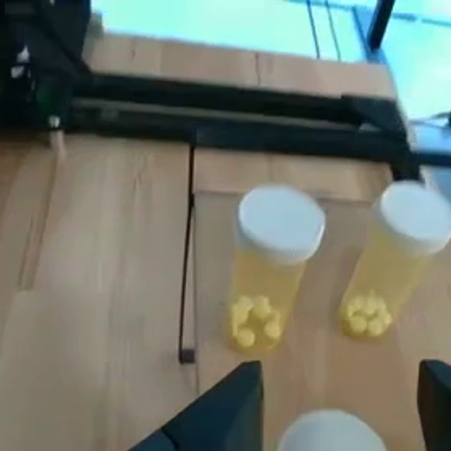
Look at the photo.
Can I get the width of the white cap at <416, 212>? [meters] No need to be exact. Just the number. 0.03
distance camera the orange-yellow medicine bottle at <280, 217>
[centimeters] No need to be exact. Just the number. 15
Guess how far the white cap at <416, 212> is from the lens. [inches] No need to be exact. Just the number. 7
